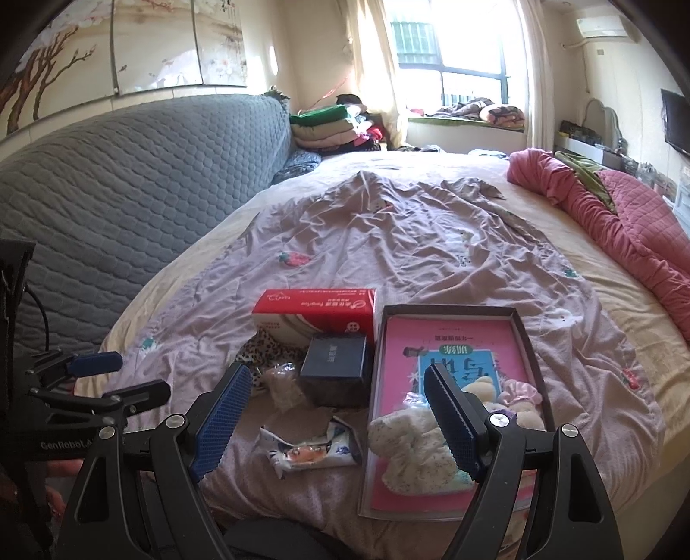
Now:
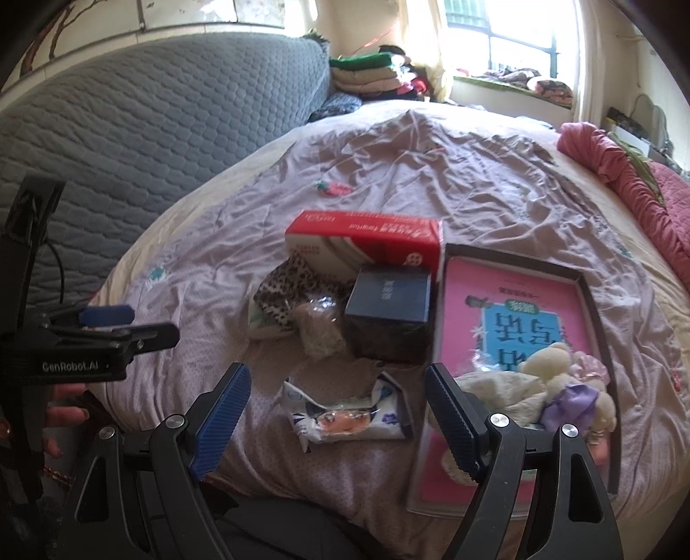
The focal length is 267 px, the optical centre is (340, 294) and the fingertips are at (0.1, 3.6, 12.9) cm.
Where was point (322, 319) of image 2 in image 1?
[285, 380]
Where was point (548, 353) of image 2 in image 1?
[473, 387]
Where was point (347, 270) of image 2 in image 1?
[303, 338]
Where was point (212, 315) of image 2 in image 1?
[200, 380]
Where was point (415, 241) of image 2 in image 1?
[352, 312]
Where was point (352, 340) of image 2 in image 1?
[310, 394]
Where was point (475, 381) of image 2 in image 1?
[395, 418]
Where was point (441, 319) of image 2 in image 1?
[380, 371]
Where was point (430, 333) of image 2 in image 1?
[368, 384]
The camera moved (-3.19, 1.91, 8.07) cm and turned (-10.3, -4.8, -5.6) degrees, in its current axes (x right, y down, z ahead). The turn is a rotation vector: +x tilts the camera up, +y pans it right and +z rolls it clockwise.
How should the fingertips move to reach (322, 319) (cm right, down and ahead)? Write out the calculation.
Match in image 1: (285, 380)
Lens distortion: too large to triangulate
Depth ≈ 26.3 cm
Right of the camera = (x - centre x) × depth / focal length = (322 - 340) × 26.3 / 267 = -1.8 cm
Down from the camera = (y - centre y) × depth / focal length = (319 - 294) × 26.3 / 267 = 2.5 cm
From the fingertips = (right, down, depth) - fingertips = (-1.8, 2.5, 26.3) - (0.1, 3.6, 12.9) = (-1.9, -1.1, 13.4) cm
Would the fingertips close on that exact spot? no
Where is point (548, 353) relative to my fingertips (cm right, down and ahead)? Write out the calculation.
Match in image 1: (473, 387)
Lens distortion: too large to triangulate
Depth ≈ 19.7 cm
Right of the camera ≈ 20.3 cm
Down from the camera ≈ 5.8 cm
From the fingertips = (right, down, depth) - fingertips = (20.3, 5.8, 19.7) - (0.1, 3.6, 12.9) = (20.2, 2.2, 6.8) cm
Would the fingertips close on that exact spot? no
